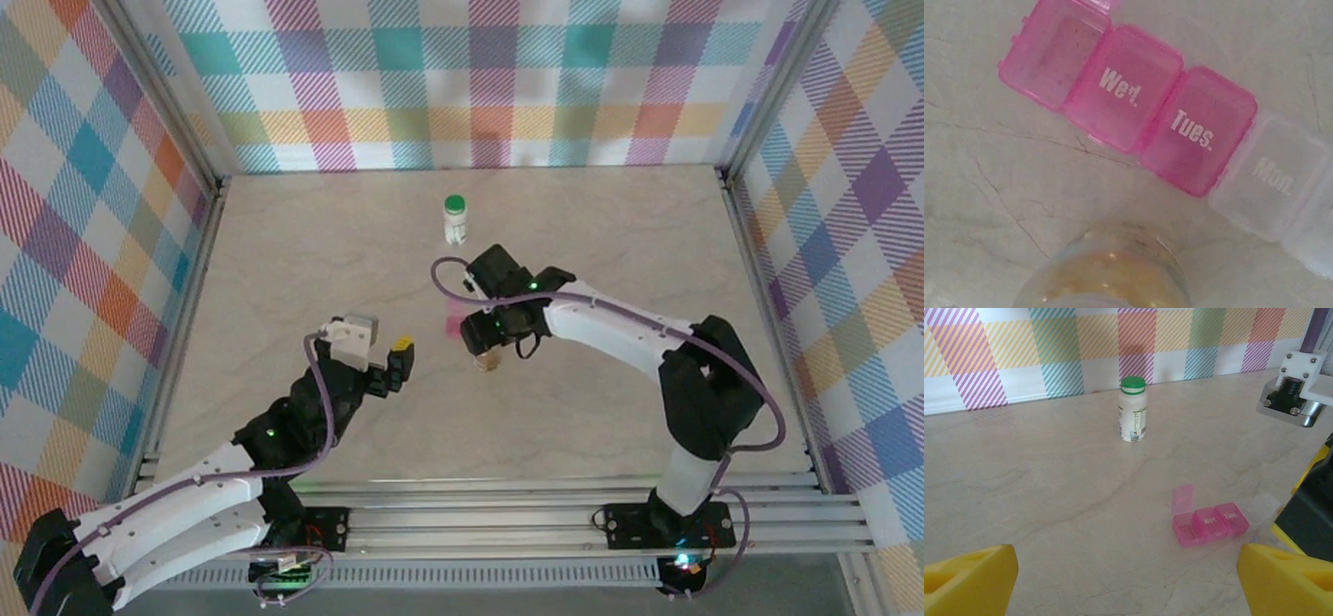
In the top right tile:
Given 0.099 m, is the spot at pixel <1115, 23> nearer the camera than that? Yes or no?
no
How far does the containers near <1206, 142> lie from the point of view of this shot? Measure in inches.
I'd say 6.0 in.
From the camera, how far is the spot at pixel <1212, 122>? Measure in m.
The depth is 0.151 m.
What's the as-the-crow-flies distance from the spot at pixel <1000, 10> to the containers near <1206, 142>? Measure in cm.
About 9.7 cm apart.
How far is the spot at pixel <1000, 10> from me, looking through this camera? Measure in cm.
Maybe 17.9 cm.
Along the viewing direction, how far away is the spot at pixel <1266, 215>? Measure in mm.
Depth: 151 mm.
